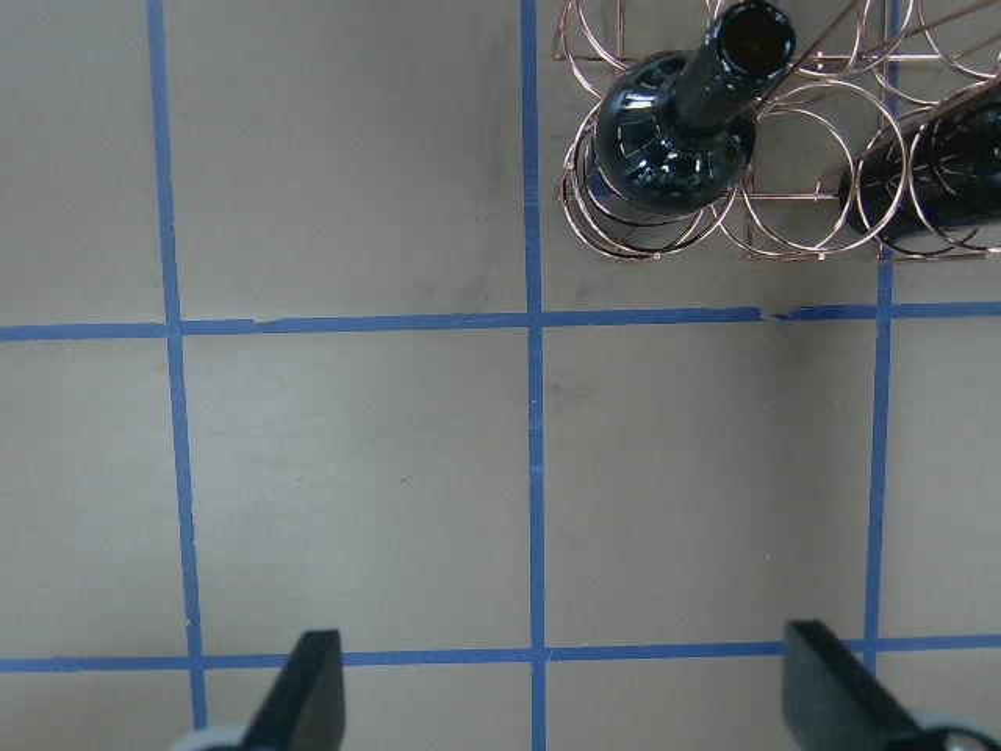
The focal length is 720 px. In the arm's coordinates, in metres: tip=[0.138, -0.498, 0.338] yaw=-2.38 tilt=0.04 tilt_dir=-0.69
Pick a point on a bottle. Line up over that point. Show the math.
Bottle: at (673, 147)
Where the gripper would land: (525, 433)
Gap right in the picture ~ 0.059 m
Gap up in the picture ~ 0.144 m
Picture right, in the arm's axes = (cos(yaw), sin(yaw)) = (cos(-2.38), sin(-2.38)) = (-0.724, -0.690)
Picture up, in the arm's axes = (-sin(yaw), cos(yaw)) = (0.690, -0.724)
Move = gap right * picture right + gap up * picture up = 0.059 * (-0.724, -0.690) + 0.144 * (0.690, -0.724) = (0.057, -0.145) m
New position = tip + move = (0.138, -0.498) + (0.057, -0.145) = (0.195, -0.643) m
Distance to move = sqrt(0.057**2 + (-0.145)**2) = 0.156 m
Lined up before the move (within 0.02 m)? 0.156 >= 0.02, so no
